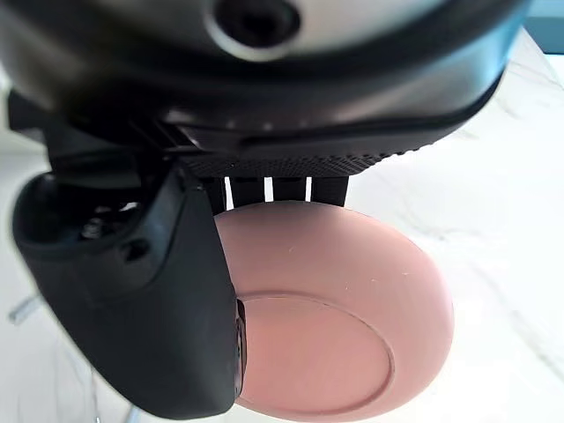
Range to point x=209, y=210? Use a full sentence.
Along the camera's viewing axis, point x=209, y=210 is 0.071 meters out.
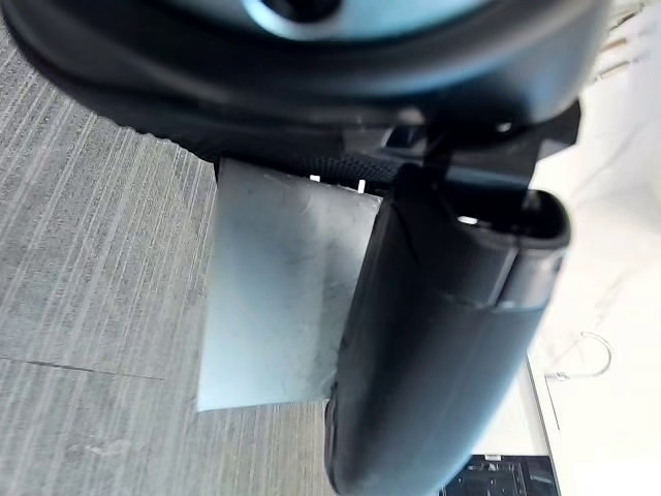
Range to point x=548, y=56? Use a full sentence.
Along the camera's viewing axis, point x=548, y=56 is 0.043 meters out.
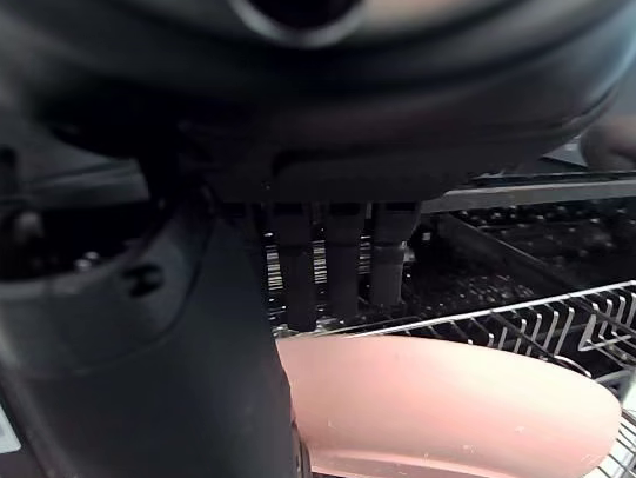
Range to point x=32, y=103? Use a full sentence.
Along the camera's viewing axis, point x=32, y=103 is 0.049 meters out.
